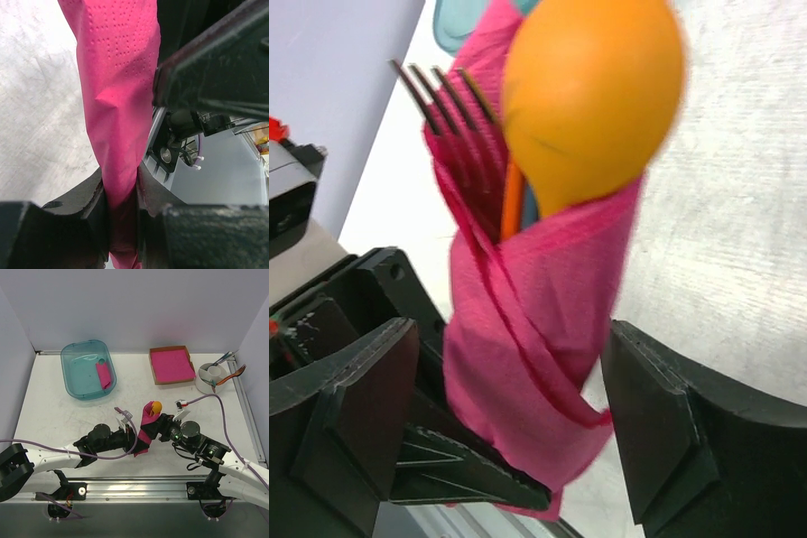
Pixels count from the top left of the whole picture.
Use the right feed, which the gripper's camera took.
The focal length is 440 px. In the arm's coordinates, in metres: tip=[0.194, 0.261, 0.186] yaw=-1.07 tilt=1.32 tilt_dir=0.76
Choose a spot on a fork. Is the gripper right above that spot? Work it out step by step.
Fork: at (446, 107)
Going straight down, the gripper lands at: (500, 323)
Gap right in the picture: about 0.026 m (as if seen from straight overhead; perspective puts the point's pixel left of the landing spot)
Gap up in the picture: about 0.046 m
Picture right, in the arm's axes = (cos(yaw), sin(yaw)) = (cos(-1.07), sin(-1.07)) = (0.480, -0.877)
Picture up, in the arm's axes = (-sin(yaw), cos(yaw)) = (0.877, 0.480)
Move = gap right * picture right + gap up * picture up = 0.026 * (0.480, -0.877) + 0.046 * (0.877, 0.480) = (0.053, -0.001) m
New position = tip + move = (0.194, 0.261) + (0.053, -0.001) = (0.247, 0.260) m
Distance to move = sqrt(0.053^2 + (-0.001)^2) = 0.053 m
Lined up (within 0.02 m)? 0.053 >= 0.02, so no
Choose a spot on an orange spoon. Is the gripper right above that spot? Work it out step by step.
Orange spoon: at (595, 95)
Going straight down, the gripper lands at: (500, 323)
Gap right in the picture: about 0.070 m
Gap up in the picture: about 0.024 m
Picture right, in the arm's axes = (cos(yaw), sin(yaw)) = (cos(-1.07), sin(-1.07)) = (0.480, -0.877)
Picture up, in the arm's axes = (-sin(yaw), cos(yaw)) = (0.877, 0.480)
Move = gap right * picture right + gap up * picture up = 0.070 * (0.480, -0.877) + 0.024 * (0.877, 0.480) = (0.055, -0.050) m
New position = tip + move = (0.194, 0.261) + (0.055, -0.050) = (0.249, 0.211) m
Distance to move = sqrt(0.055^2 + (-0.050)^2) = 0.074 m
Lined up (within 0.02 m)? 0.074 >= 0.02, so no
